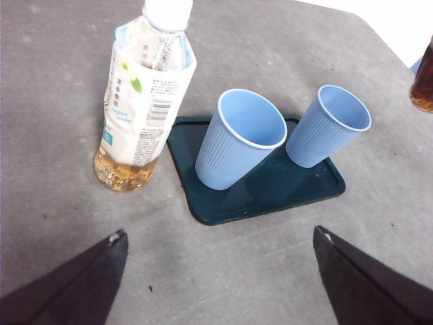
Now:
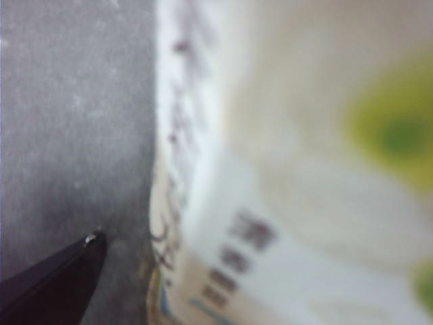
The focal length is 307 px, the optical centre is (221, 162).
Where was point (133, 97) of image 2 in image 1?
[97, 78]
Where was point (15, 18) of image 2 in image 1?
[28, 20]
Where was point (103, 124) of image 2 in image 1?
[78, 89]
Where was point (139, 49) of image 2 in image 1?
[103, 53]
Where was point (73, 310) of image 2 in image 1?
on the gripper
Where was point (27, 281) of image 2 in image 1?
on the gripper
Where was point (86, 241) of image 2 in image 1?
on the gripper
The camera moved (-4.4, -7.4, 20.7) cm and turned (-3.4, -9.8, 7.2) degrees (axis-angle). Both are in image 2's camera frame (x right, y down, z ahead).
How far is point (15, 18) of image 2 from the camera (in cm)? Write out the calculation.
Match in image 1: (28, 20)
Lens distortion: small
Without the rotation = (28, 20) rotated by (3.4, 9.8, -7.2) degrees = (75, 32)
Disparity in x = 75 - 15 = 60 px
Pixels from centre = 75 - 221 = -146 px
Depth = (focal length · move right - pixels from centre · move ahead) / disparity = (307 · (-4.4) - (-146) · 20.7) / 60 = (-1350.8 - (-3022.2)) / 60 = 1671.4 / 60 = 27.9 cm
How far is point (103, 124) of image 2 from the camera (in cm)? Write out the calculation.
Match in image 1: (78, 89)
Lens distortion: small
Without the rotation = (78, 89) rotated by (3.4, 9.8, -7.2) degrees = (128, 89)
Disparity in y = 89 - 124 = -35 px
Pixels from centre = 89 - 162 = -73 px
Depth = (focal length · move down - pixels from centre · move ahead) / disparity = (307 · (-7.4) - (-73) · 20.7) / (-35) = (-2271.8 - (-1511.1)) / (-35) = -760.7 / (-35) = 21.7 cm
